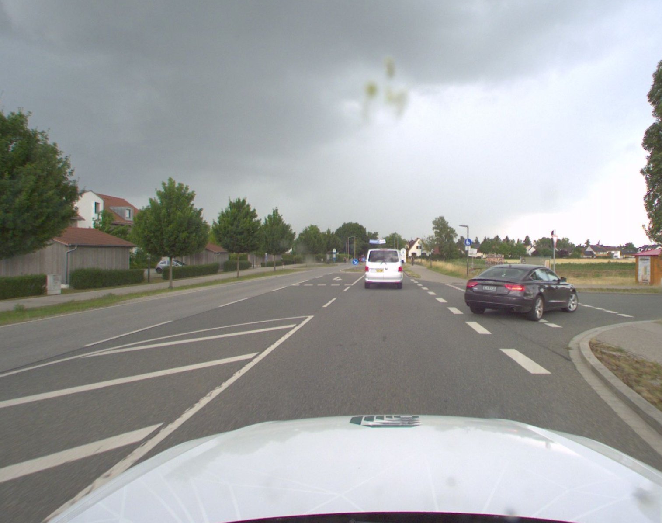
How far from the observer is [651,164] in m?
19.7

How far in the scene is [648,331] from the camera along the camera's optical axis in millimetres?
8683

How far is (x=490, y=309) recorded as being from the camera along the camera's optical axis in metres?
10.0

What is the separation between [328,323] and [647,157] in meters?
20.7

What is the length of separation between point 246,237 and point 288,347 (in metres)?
31.7

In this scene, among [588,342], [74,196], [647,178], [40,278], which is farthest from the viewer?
[40,278]

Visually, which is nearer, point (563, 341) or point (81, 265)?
point (563, 341)

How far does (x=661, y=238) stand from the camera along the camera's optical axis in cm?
1951

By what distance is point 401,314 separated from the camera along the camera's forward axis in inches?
433

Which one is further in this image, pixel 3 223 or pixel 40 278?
pixel 40 278

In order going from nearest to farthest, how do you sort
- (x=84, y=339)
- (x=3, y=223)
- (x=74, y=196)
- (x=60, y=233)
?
(x=84, y=339), (x=3, y=223), (x=60, y=233), (x=74, y=196)

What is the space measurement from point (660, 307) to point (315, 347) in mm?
13442

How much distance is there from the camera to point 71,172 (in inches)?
689

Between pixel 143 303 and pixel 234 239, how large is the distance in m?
22.3

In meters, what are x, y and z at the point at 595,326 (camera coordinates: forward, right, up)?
(9.42, 6.30, -1.52)

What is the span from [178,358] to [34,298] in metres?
21.5

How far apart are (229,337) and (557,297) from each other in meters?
8.58

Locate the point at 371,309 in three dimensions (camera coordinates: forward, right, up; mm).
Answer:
(12394, 1242, -1388)

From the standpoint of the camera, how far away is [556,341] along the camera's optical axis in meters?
7.26

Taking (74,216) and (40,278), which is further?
(40,278)

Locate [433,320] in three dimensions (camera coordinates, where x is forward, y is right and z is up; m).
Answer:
(9.99, 2.51, -1.40)

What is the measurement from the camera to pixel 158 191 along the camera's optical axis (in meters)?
27.3

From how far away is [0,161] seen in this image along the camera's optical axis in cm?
1465
